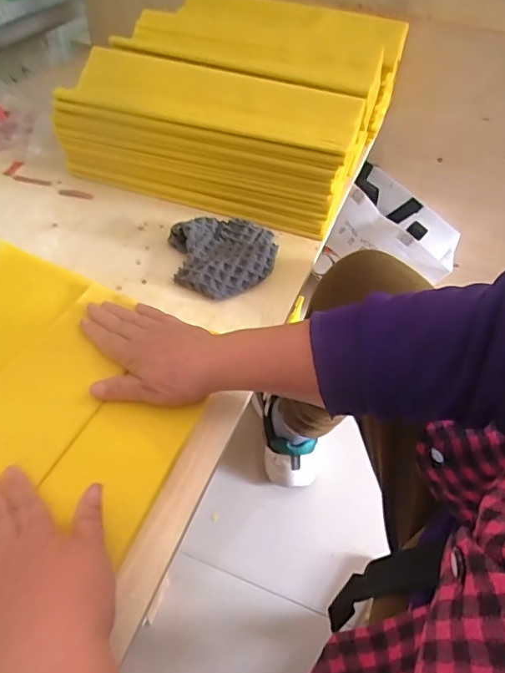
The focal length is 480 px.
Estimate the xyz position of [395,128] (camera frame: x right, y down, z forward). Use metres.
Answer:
(0.272, -0.398, 0.914)

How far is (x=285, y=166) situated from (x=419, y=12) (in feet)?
1.48

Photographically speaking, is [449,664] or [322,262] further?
[322,262]

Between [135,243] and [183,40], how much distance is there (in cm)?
34.5

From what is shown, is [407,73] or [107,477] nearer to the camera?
[107,477]

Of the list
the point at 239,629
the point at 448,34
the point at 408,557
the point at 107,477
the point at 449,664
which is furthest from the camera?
the point at 448,34

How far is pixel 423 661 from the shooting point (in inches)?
8.56

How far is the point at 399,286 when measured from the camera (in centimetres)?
48.5

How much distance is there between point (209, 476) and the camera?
38.7cm

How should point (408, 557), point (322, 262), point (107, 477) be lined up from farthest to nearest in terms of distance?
point (322, 262) > point (107, 477) > point (408, 557)

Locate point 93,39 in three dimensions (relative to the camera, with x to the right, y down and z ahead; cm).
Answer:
(-35.1, -65.3, 103.1)

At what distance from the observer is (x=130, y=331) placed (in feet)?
1.46

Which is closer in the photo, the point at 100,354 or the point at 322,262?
the point at 100,354

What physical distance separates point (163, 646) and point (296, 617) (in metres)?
0.19

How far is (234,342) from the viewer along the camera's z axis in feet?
1.25

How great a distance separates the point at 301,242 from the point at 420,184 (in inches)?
18.84

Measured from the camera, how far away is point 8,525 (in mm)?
316

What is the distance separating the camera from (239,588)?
705mm

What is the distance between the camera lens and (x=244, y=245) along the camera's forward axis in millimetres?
543

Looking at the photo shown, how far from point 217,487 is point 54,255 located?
464 millimetres

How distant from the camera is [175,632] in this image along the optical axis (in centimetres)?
66.1

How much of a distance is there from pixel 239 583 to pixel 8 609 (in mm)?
511

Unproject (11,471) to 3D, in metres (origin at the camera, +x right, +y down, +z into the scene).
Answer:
(-0.182, 0.102, 0.355)
